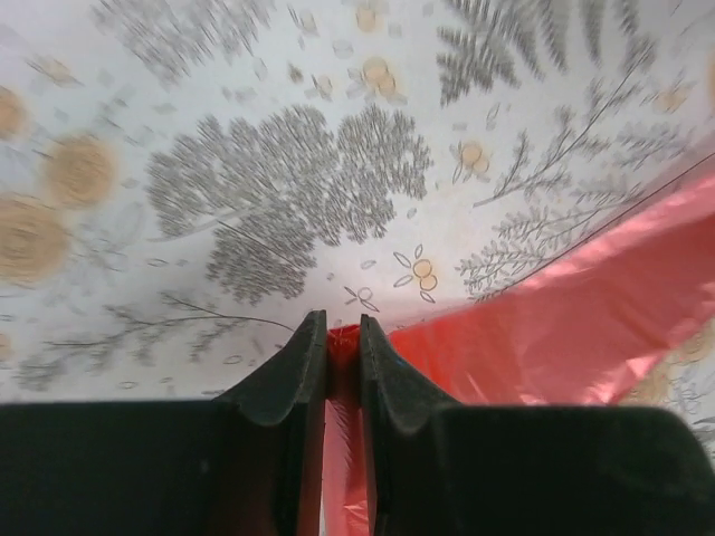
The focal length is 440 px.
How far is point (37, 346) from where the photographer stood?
0.668ft

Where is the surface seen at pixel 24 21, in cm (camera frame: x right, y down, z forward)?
(-13.5, -10.4, 18.1)

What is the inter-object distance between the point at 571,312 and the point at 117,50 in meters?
0.251

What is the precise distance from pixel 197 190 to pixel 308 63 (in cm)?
7.7

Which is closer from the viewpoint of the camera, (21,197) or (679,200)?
(21,197)

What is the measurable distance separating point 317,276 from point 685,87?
21.1cm

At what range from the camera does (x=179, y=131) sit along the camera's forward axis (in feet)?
0.642

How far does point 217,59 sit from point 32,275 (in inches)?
5.07

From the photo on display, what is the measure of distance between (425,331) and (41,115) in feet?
0.662

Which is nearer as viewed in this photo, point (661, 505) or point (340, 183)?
point (661, 505)

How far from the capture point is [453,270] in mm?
223

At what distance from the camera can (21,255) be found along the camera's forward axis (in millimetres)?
196

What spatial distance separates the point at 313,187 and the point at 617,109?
15.9 cm

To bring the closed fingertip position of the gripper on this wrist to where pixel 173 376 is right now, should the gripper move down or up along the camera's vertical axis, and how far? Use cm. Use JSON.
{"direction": "down", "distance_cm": 3.3}

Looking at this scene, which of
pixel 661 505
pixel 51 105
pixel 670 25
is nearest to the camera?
pixel 661 505

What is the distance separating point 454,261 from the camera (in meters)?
0.222

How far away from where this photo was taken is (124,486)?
0.098 ft

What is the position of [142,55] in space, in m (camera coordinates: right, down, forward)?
(-0.090, -0.094, 0.189)

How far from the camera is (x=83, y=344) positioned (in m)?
0.206

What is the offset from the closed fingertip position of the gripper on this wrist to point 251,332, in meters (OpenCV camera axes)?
(-0.046, 0.012, 0.066)

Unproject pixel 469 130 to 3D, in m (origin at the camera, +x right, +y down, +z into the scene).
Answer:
(0.059, -0.069, 0.212)

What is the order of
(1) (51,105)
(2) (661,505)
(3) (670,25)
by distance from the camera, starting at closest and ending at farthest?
(2) (661,505) < (1) (51,105) < (3) (670,25)

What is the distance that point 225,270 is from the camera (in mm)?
209

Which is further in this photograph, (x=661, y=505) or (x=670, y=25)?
(x=670, y=25)

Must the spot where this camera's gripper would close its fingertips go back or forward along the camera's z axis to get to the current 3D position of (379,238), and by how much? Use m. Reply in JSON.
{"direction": "forward", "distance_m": 0.066}

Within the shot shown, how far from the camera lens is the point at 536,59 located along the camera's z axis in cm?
21.0

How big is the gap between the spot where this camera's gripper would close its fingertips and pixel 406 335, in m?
0.083
